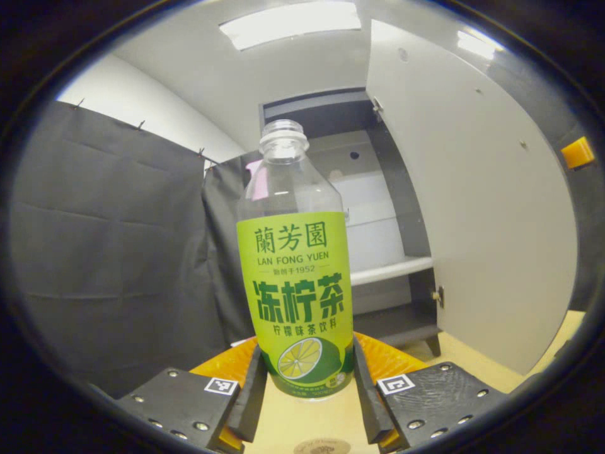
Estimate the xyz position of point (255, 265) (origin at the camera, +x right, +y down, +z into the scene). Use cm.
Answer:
(-2.3, 2.1, 9.4)

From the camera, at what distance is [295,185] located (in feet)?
0.33

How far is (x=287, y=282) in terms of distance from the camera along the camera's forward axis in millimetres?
88

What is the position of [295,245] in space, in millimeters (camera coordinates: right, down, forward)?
(-3, 9, 89)

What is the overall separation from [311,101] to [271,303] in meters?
0.60

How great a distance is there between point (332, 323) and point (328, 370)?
3.5cm

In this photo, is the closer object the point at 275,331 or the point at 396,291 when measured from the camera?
the point at 275,331

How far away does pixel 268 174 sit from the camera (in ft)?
0.35

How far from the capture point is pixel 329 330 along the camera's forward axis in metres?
0.09

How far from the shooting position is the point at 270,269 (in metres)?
0.09

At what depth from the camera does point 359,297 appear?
530 mm

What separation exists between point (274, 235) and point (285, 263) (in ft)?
0.05

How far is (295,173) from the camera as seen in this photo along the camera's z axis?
10.5 cm

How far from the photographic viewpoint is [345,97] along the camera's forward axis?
45.8 cm

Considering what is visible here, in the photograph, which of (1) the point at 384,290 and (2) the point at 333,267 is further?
(1) the point at 384,290

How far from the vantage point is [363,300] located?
527 millimetres

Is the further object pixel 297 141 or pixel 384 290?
pixel 384 290

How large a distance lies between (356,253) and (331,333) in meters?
0.51

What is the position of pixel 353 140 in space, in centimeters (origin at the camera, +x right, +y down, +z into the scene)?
(17.9, -34.6, 63.2)

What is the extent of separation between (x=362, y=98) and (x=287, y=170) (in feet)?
1.78

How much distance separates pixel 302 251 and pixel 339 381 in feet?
0.31
